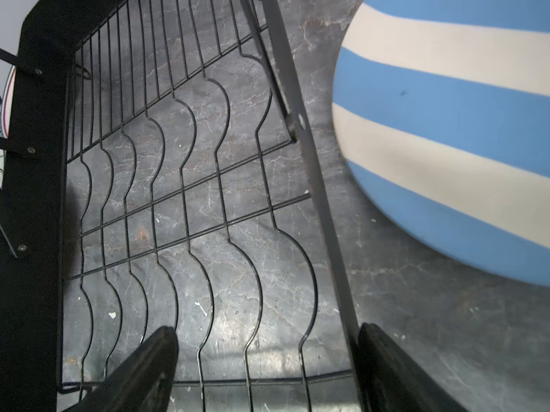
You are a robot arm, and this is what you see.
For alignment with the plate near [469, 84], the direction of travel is right.
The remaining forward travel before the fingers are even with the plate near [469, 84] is 8.1 centimeters.
